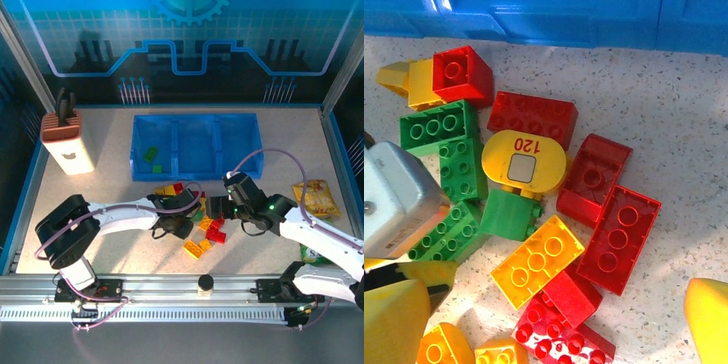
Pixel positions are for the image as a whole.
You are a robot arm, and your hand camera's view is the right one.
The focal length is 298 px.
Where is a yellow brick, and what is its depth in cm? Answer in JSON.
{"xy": [536, 262], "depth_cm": 20.5}
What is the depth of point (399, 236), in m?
0.13
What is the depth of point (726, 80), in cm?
20.5
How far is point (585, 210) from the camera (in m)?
0.20
